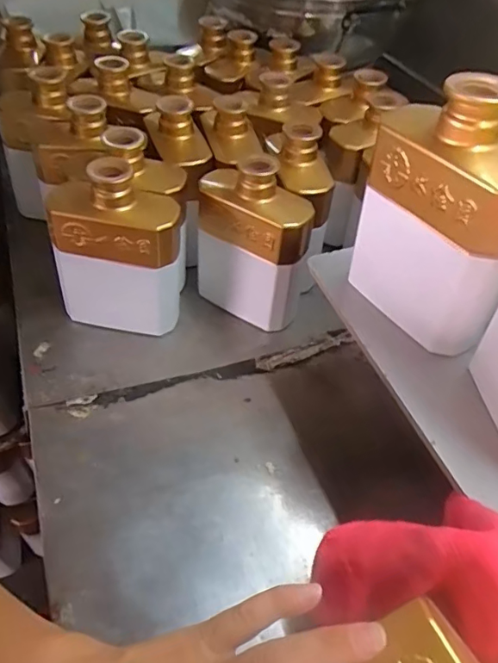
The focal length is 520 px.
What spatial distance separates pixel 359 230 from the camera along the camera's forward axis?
1.235 ft

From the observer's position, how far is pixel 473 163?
0.982ft

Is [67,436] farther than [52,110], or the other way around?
[52,110]

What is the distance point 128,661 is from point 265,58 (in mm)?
655

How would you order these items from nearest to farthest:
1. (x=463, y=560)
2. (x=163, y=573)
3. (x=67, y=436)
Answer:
(x=463, y=560) → (x=163, y=573) → (x=67, y=436)

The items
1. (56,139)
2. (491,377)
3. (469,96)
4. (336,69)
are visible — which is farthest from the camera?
(336,69)

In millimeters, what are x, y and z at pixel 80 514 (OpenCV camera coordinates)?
(-128, 140, 396)

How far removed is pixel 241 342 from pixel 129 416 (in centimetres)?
13.3

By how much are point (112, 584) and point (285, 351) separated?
262 mm

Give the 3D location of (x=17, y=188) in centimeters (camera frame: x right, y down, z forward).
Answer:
(-28.6, -17.7, 64.2)

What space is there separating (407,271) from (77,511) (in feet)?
0.992

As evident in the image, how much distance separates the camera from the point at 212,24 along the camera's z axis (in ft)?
2.093

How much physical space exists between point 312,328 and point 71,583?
318mm

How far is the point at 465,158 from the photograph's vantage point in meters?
0.300

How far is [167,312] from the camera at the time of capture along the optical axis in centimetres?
51.4

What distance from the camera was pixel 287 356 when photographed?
1.709 ft

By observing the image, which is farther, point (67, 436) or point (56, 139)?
point (56, 139)

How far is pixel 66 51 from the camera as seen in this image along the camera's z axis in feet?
2.182

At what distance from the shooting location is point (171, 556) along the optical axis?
0.375 meters

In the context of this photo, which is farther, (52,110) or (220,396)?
(52,110)

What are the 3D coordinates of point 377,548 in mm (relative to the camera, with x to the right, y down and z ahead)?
(72, 122, 290)

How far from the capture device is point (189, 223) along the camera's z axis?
1.845ft

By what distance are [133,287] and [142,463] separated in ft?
0.541
